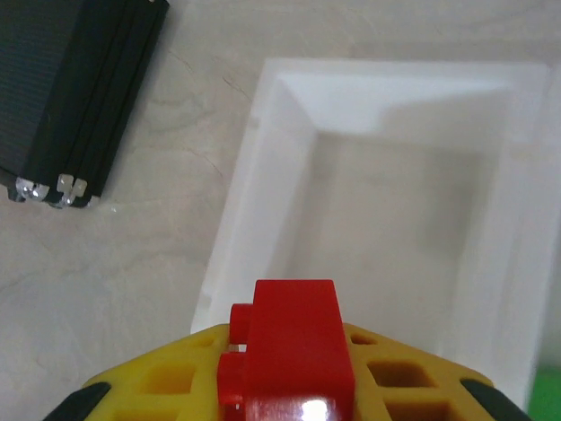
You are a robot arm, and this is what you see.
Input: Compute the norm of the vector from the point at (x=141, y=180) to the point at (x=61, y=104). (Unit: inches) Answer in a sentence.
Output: The straight-line distance between the point at (x=141, y=180) and the point at (x=61, y=104) is 3.2 in.
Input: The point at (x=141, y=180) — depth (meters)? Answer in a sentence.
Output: From the viewpoint of this photo, the point at (x=141, y=180) is 0.300 m away.
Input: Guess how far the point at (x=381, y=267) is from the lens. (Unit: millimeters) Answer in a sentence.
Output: The estimated depth of the point at (x=381, y=267) from the camera is 212 mm.
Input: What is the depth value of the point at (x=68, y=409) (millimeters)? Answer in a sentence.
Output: Seen from the camera, the point at (x=68, y=409) lies at a depth of 55 mm.
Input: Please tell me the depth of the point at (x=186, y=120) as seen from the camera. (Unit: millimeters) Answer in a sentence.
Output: The estimated depth of the point at (x=186, y=120) from the camera is 292 mm.
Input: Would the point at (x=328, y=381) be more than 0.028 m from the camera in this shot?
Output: Yes
